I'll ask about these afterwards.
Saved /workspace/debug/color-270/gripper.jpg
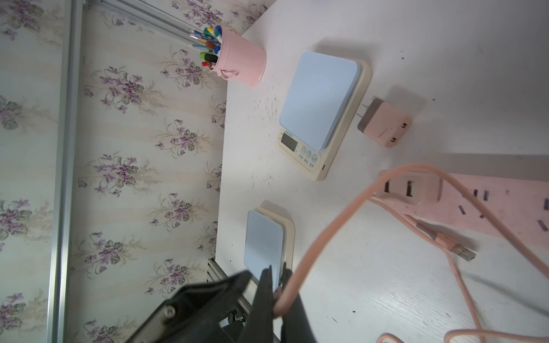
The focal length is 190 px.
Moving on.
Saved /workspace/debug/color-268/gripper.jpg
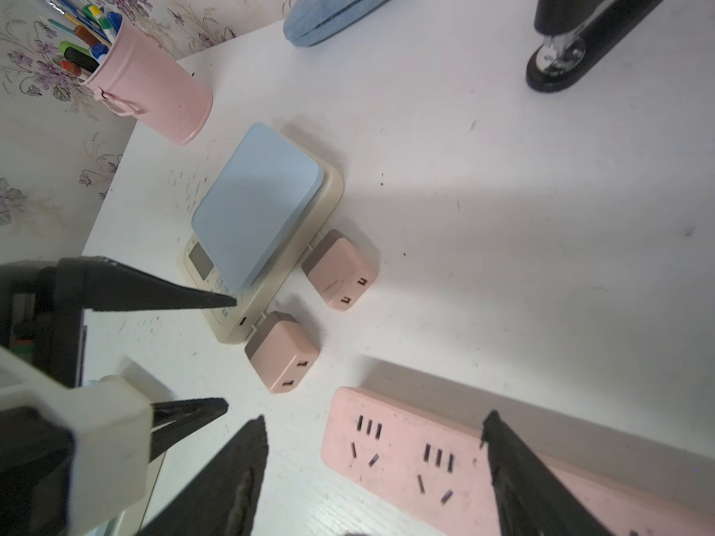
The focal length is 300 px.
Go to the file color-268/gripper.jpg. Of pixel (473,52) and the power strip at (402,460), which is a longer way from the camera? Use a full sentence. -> Comparing the power strip at (402,460) and pixel (473,52), the more distant object is pixel (473,52).
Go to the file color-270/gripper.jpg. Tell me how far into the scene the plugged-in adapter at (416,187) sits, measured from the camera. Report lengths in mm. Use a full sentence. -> The camera is separated from the plugged-in adapter at (416,187) by 159 mm.
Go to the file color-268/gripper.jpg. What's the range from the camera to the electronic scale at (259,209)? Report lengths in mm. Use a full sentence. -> Measured from the camera, the electronic scale at (259,209) is 272 mm away.
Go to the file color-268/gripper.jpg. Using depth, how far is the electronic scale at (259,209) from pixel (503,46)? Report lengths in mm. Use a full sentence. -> The segment joining the electronic scale at (259,209) and pixel (503,46) has a length of 236 mm.
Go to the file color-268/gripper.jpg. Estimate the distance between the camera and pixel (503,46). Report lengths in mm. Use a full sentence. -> The estimated depth of pixel (503,46) from the camera is 231 mm.
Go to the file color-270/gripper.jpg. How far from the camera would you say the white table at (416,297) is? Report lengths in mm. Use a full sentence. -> The white table at (416,297) is at a depth of 215 mm.
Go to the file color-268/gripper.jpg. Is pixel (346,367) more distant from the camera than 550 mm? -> no
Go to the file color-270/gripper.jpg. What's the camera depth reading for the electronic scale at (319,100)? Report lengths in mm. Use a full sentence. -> In camera coordinates, the electronic scale at (319,100) has a depth of 297 mm.
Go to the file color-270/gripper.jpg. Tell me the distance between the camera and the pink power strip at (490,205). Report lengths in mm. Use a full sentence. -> Along the camera's viewing axis, the pink power strip at (490,205) is 156 mm out.
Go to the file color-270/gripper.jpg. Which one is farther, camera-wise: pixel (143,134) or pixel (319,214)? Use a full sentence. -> Of pixel (143,134) and pixel (319,214), the one sitting further away is pixel (143,134).
